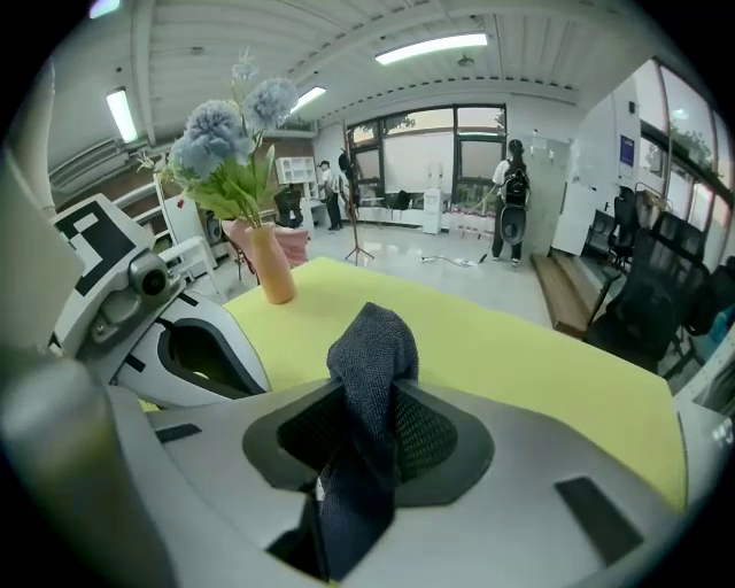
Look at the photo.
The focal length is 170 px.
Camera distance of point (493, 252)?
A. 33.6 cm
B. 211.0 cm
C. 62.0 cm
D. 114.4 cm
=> B. 211.0 cm
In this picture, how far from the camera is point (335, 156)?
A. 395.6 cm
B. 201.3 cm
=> A. 395.6 cm
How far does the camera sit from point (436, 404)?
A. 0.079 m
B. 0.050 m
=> A. 0.079 m
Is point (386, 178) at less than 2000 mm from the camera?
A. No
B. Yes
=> A. No
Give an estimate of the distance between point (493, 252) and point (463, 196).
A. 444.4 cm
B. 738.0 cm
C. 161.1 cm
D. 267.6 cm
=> C. 161.1 cm
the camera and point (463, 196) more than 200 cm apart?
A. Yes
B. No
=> A. Yes
